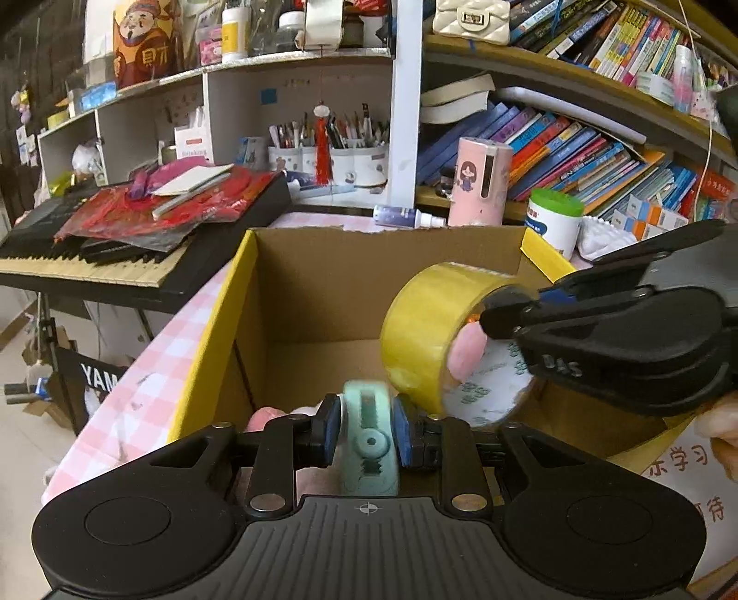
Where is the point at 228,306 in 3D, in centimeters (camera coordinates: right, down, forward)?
(-7.7, -0.7, 17.6)

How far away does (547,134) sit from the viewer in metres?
0.50

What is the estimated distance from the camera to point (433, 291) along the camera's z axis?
0.15m

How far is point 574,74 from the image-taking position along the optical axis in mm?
383

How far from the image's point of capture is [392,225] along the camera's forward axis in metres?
0.54

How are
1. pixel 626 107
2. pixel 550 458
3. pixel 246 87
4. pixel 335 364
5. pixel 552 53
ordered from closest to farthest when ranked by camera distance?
1. pixel 550 458
2. pixel 335 364
3. pixel 552 53
4. pixel 626 107
5. pixel 246 87

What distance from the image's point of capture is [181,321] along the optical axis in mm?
333

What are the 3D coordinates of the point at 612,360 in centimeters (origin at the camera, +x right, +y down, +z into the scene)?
(6.7, 1.1, 7.8)

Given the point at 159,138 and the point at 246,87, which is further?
the point at 159,138

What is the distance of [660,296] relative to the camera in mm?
85

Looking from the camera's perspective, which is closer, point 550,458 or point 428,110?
point 550,458

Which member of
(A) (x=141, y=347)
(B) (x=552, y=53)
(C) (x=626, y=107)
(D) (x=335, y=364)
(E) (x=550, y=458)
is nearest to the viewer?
(E) (x=550, y=458)

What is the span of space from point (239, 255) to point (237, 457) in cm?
15.1

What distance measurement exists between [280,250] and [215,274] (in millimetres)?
205

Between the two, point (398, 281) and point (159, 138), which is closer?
point (398, 281)

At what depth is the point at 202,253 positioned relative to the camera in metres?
0.41

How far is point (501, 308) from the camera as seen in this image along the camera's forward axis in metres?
0.17

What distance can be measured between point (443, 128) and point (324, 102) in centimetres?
34.6

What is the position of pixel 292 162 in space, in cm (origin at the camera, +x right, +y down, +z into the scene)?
(-17.3, -34.8, 69.9)

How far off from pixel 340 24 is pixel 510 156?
31.3cm

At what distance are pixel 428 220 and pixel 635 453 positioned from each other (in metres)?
0.47

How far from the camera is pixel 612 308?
9.9 cm

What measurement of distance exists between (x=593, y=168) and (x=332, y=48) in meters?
0.51
